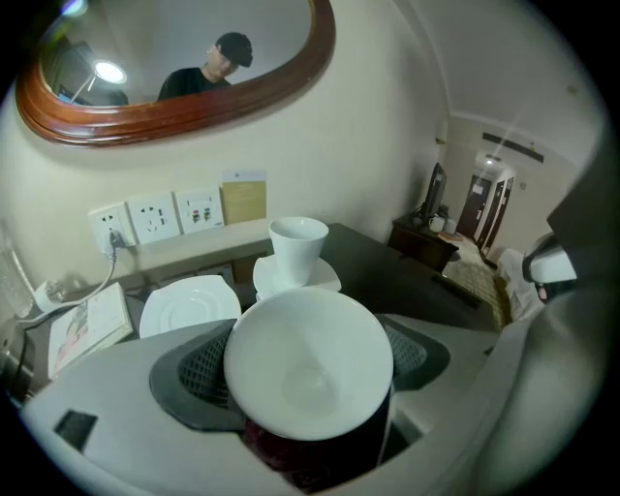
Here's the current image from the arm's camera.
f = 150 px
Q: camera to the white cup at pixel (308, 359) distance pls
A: 3.9 inches, roughly.
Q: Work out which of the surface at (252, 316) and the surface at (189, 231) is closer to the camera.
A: That's the surface at (252, 316).
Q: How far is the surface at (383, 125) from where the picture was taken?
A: 19.4 inches.
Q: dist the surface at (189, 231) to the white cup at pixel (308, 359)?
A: Estimated: 12.3 inches.
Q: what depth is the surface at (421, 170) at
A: Estimated at 42.9 inches.
